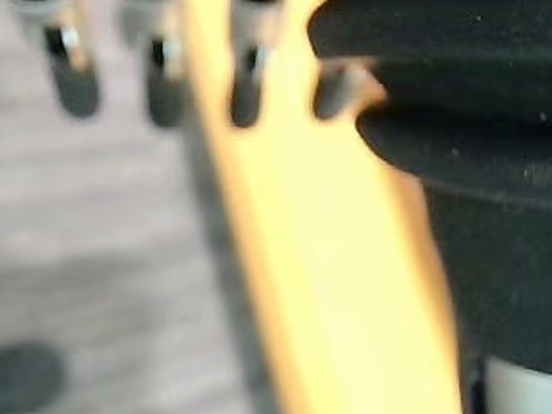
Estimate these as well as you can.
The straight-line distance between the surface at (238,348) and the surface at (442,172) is 59.5 cm.
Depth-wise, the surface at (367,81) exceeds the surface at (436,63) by 7.5 cm.
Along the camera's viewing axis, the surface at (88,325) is 54.5 cm out.
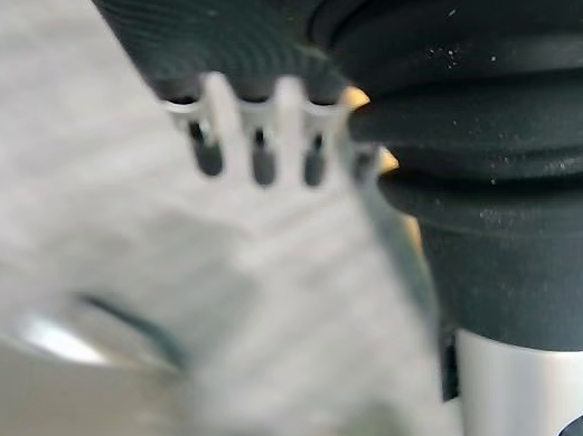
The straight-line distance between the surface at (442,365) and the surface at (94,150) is 54.2 cm.
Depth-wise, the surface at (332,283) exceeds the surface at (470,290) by 52.2 cm.
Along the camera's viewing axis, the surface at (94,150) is 50.2 cm out.
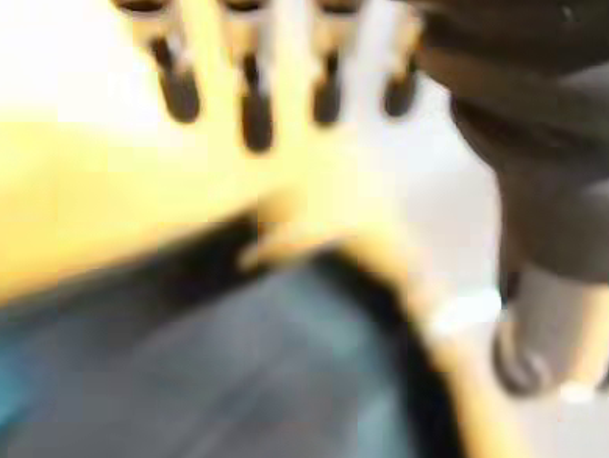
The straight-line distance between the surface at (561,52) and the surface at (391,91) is 9.7 cm.
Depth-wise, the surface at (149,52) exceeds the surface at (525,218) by 5.9 cm.
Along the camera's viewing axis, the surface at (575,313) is 7.7 cm out.
